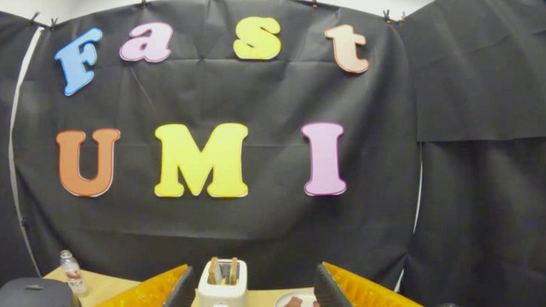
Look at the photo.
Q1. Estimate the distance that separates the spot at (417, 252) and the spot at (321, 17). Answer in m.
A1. 1.300 metres.

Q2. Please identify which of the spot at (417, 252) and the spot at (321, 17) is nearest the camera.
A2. The spot at (417, 252).

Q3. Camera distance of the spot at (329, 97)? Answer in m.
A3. 0.958 metres.

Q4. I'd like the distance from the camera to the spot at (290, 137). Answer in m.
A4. 0.923 metres.

